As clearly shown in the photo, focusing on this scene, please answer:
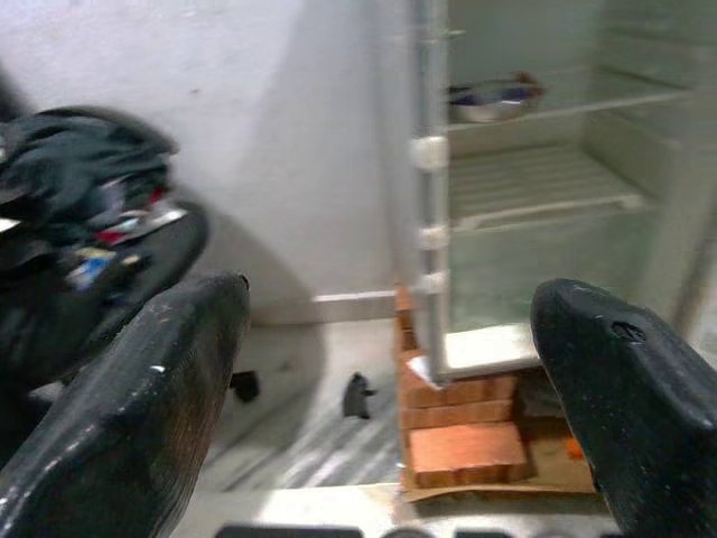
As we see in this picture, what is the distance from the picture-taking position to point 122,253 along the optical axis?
29.67 inches

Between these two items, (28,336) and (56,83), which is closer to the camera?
(28,336)

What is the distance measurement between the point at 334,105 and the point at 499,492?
2.712 ft

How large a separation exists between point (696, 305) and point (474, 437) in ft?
1.44

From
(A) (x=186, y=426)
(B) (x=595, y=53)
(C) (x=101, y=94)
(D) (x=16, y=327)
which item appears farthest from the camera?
(C) (x=101, y=94)

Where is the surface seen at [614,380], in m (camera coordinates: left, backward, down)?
(-0.040, -0.070, 0.017)

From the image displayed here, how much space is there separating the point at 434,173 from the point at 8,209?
0.60 meters

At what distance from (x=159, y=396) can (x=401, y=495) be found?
0.89m

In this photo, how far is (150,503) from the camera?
62 millimetres

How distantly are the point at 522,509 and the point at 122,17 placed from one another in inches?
46.76

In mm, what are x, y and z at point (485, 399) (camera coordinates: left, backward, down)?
(-232, -851, 246)

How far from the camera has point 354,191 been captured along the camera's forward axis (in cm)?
105.0

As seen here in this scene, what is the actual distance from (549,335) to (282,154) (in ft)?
3.21

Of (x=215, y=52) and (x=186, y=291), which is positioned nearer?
(x=186, y=291)

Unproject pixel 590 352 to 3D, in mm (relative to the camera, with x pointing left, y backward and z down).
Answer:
(-39, -77, 14)

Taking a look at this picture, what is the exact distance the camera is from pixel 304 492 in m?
0.87

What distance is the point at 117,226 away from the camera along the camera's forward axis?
2.619 ft

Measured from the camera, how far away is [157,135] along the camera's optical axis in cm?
89.1

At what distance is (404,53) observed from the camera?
0.54m

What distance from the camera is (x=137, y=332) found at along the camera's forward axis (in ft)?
0.22

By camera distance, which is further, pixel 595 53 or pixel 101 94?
pixel 101 94

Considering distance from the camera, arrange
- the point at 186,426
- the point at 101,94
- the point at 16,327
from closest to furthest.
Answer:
the point at 186,426
the point at 16,327
the point at 101,94

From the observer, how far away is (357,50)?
2.939 ft
